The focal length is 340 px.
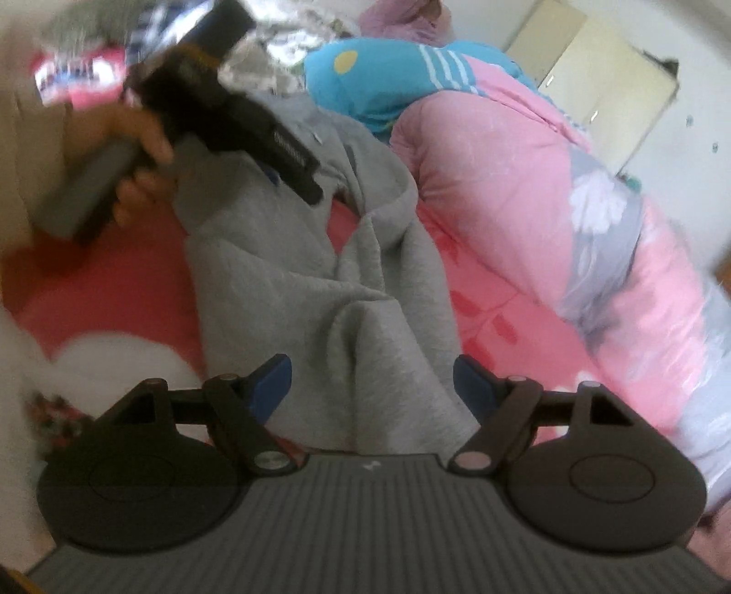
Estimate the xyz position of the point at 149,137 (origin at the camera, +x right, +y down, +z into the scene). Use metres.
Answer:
(-0.127, -0.088, 0.148)

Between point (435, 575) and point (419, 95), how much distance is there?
1.806ft

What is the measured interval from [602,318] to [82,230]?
0.600 metres

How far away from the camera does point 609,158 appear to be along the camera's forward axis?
1.537m

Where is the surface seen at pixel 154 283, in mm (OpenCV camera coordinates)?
(-149, -7, 198)

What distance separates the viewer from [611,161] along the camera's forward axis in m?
1.535

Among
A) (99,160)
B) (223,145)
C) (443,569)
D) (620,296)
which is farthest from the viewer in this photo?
(620,296)

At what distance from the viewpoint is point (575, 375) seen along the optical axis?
422 millimetres

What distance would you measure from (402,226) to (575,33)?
219.5 cm

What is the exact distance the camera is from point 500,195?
430 mm

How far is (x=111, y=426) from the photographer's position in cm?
5.6

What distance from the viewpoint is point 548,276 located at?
16.81 inches

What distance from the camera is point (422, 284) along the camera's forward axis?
317 mm

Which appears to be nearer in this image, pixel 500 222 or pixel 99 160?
pixel 99 160

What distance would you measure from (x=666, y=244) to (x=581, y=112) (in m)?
1.740

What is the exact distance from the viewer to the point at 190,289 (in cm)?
21.2

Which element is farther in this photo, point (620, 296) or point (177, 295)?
point (620, 296)

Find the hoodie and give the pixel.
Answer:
(366, 338)
